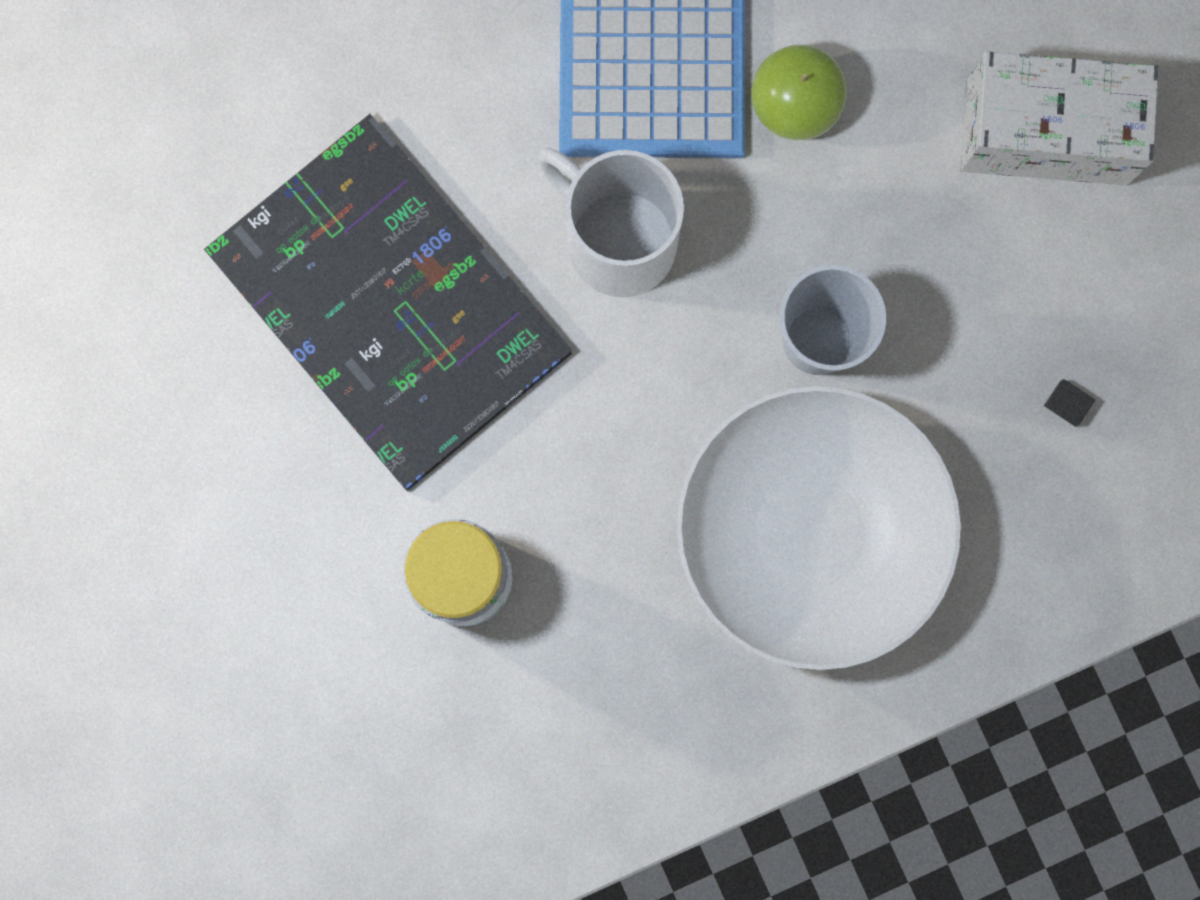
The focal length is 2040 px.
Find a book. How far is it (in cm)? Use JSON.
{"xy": [388, 301], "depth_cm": 141.3}
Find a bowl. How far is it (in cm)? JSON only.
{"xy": [818, 528], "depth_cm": 141.0}
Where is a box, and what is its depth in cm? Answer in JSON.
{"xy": [1059, 118], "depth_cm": 137.3}
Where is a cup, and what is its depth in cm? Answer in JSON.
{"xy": [831, 319], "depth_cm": 142.6}
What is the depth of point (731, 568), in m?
1.399
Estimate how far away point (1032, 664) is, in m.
1.404
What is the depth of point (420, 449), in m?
1.402
